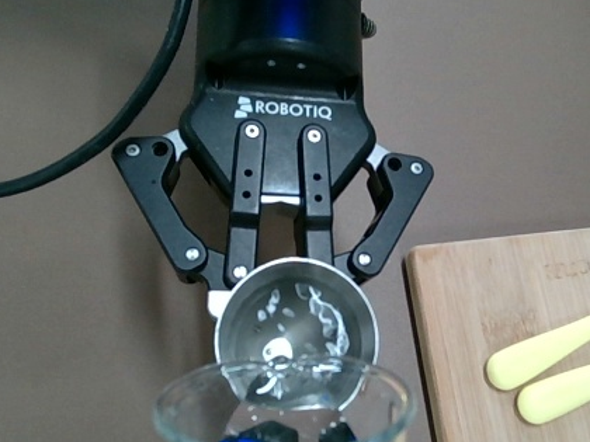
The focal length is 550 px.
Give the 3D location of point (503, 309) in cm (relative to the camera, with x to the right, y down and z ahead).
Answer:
(12.6, 5.3, 31.5)

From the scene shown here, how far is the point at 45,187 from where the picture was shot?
34.4 cm

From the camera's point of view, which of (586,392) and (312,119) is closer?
(312,119)

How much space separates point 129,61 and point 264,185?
214mm

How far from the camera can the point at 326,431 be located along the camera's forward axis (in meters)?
0.138

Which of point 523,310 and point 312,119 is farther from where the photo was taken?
point 523,310

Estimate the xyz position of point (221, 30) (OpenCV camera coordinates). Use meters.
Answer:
(-0.028, -0.074, 0.217)

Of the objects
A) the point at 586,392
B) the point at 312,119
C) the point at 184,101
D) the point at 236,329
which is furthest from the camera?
the point at 184,101

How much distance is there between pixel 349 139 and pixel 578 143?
0.241 m

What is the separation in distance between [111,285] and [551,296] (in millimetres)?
264

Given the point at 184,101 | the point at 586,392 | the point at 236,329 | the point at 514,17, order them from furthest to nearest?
the point at 514,17
the point at 184,101
the point at 586,392
the point at 236,329

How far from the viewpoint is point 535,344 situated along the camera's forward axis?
0.302 meters

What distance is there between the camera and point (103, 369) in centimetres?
31.1

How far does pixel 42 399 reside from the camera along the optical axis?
0.997ft

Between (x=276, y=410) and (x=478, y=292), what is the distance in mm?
212

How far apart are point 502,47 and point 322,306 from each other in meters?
0.305

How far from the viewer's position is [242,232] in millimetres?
204

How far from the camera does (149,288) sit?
12.90 inches

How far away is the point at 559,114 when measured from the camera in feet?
1.264

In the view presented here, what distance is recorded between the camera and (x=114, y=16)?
0.388 metres

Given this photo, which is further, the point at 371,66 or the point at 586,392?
the point at 371,66

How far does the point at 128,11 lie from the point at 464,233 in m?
0.274

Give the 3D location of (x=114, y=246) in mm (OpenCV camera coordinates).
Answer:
(-107, 16, 335)
